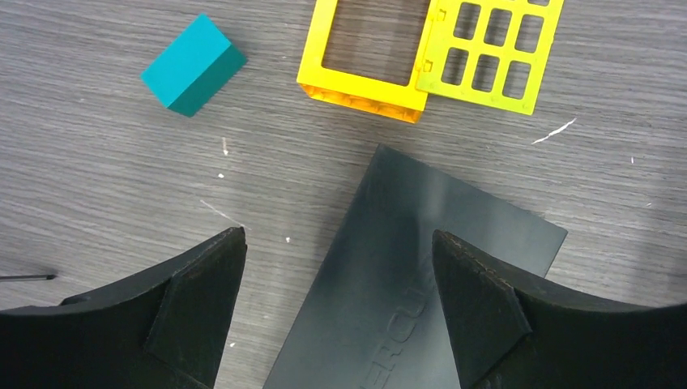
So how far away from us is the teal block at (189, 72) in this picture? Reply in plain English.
From where the picture was taken, the teal block at (189, 72) is about 18.5 cm away.
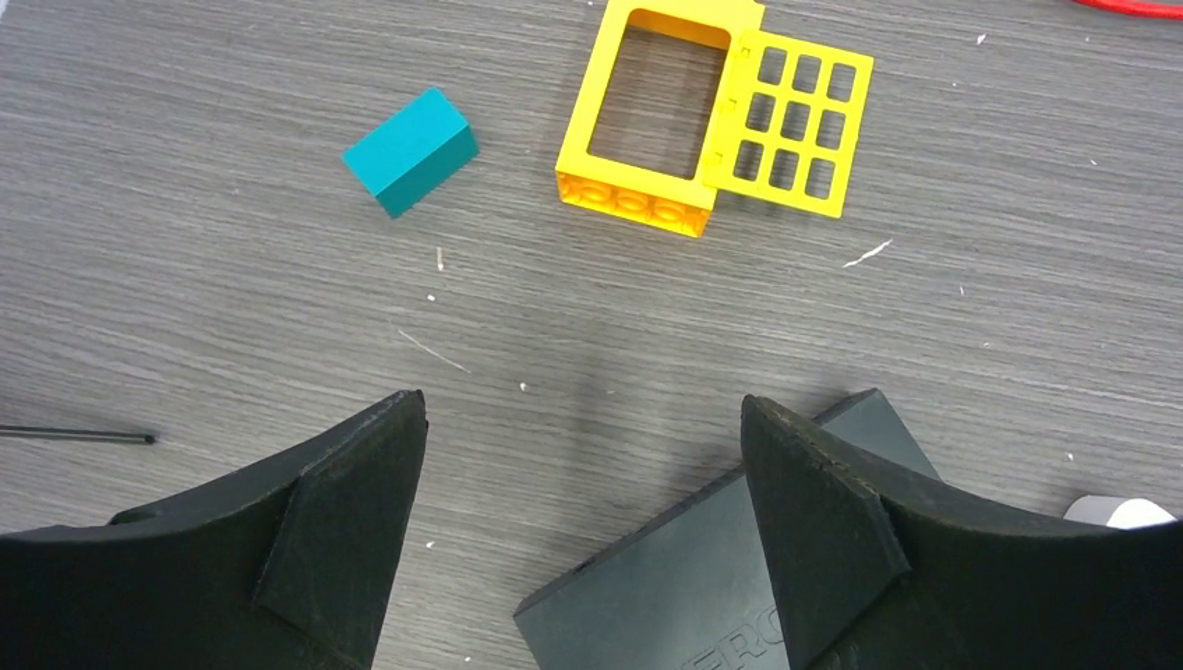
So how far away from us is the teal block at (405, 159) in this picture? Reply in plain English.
From where the picture was taken, the teal block at (405, 159) is about 24.6 cm away.
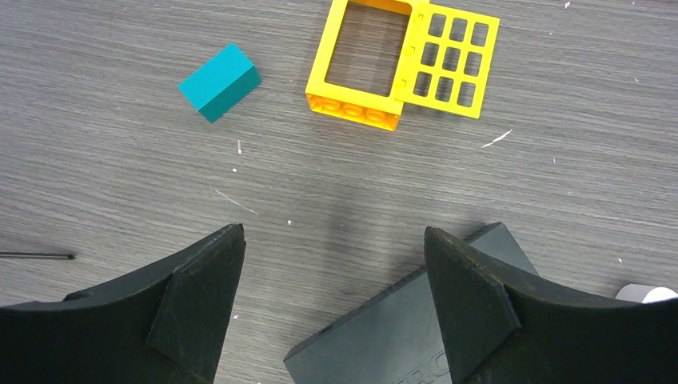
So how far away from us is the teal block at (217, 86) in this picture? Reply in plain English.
From where the picture was taken, the teal block at (217, 86) is about 23.4 cm away.
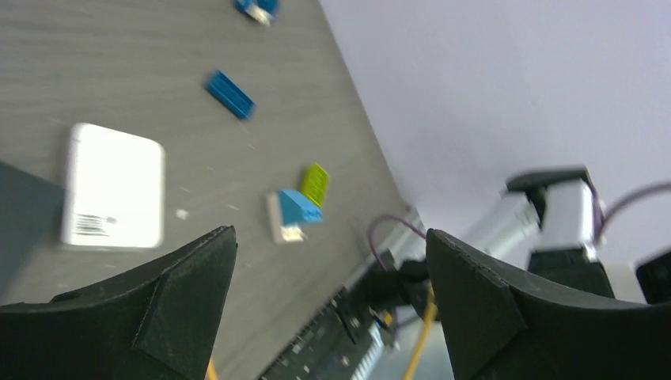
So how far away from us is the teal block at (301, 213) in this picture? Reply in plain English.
From where the picture was taken, the teal block at (301, 213) is about 41.5 cm away.
